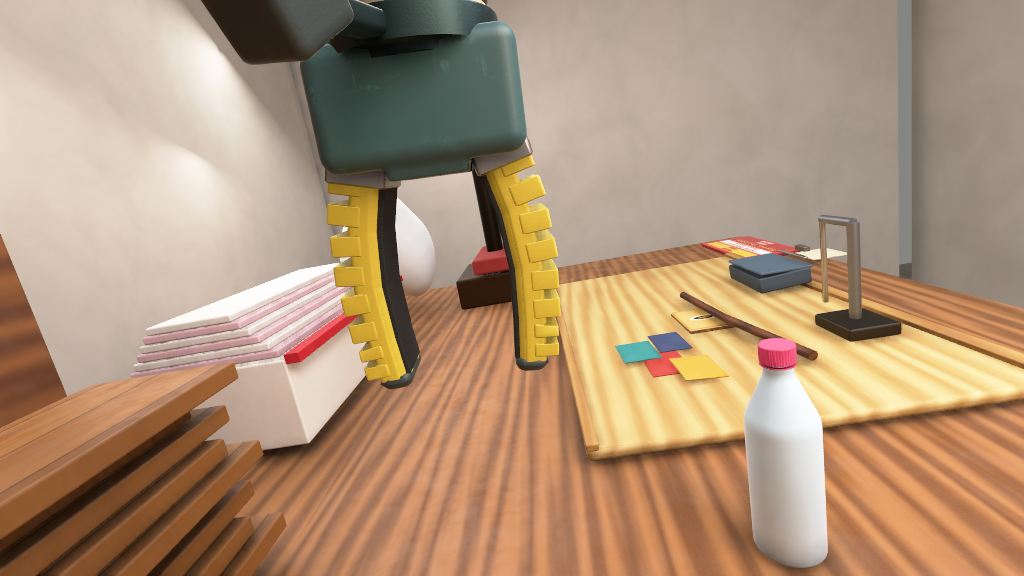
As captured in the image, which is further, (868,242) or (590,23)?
(868,242)

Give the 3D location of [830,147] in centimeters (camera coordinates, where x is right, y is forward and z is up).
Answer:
(184.6, 274.6, 81.4)

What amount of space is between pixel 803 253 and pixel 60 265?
7.528 ft

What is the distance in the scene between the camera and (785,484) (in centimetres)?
47.8

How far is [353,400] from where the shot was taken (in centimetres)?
116.9

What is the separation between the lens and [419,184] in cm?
286.5

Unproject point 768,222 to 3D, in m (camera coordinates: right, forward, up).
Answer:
(1.543, 2.850, 0.394)

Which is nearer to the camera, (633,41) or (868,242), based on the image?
(633,41)

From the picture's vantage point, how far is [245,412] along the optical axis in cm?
92.6

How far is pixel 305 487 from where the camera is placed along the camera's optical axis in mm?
824

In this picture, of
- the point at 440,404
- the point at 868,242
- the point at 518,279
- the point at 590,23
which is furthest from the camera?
the point at 868,242

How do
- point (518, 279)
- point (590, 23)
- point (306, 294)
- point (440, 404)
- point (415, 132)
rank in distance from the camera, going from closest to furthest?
point (415, 132), point (518, 279), point (440, 404), point (306, 294), point (590, 23)

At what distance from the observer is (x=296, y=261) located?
244.4cm

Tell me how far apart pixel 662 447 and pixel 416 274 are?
51.59 inches

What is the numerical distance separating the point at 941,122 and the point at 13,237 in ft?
12.88

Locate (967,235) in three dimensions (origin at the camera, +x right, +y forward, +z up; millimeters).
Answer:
(2460, 2558, 284)

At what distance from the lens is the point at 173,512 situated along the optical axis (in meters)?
0.49

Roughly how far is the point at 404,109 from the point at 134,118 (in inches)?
75.05

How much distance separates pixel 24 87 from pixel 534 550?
1669 mm

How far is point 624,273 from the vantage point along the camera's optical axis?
1986mm

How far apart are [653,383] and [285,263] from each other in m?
2.01

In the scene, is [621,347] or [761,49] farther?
[761,49]

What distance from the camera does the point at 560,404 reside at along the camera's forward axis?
0.95 metres
